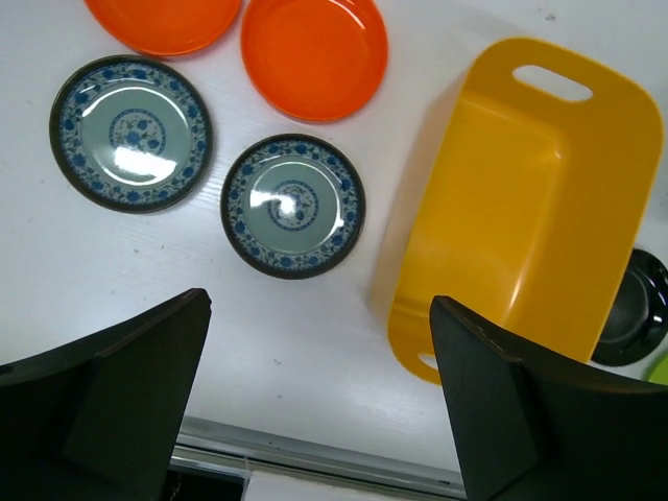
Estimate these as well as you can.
tool tip to the blue-patterned plate at x=130, y=124 - 353 mm.
forward distance from fingertips along the approach axis to the orange plate at x=314, y=52 - 349 mm.
side shift to align with the orange plate at x=314, y=52 - Left by 17 mm.
